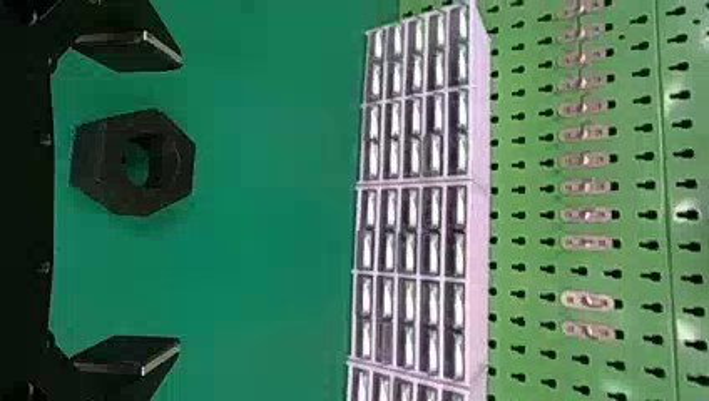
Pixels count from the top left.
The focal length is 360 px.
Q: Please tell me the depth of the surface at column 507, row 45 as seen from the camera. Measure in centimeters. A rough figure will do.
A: 75 cm or so.
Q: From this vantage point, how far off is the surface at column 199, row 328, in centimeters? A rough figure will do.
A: Around 42 cm.
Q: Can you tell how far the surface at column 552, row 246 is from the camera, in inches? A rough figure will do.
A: That's 26 in.
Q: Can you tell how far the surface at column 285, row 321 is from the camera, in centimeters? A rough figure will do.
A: It's 54 cm away.
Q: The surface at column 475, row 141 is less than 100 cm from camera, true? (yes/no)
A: yes
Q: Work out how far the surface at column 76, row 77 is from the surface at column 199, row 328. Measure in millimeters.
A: Best guess: 282 mm.
